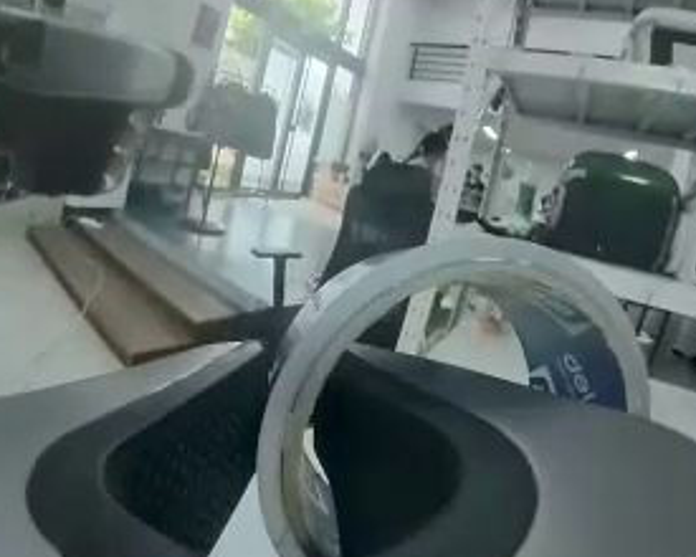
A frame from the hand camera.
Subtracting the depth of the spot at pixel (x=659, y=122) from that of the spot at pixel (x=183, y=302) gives 1.0 meters.
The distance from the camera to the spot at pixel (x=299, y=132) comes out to 4.9 meters.
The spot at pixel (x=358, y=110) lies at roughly 5.5 meters from the camera.
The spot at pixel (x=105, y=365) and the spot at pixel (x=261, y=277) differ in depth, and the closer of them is the spot at pixel (x=105, y=365).
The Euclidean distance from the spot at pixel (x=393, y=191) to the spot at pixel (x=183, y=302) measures 1.2 meters.
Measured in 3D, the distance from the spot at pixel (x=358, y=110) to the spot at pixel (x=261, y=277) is 4.0 meters.
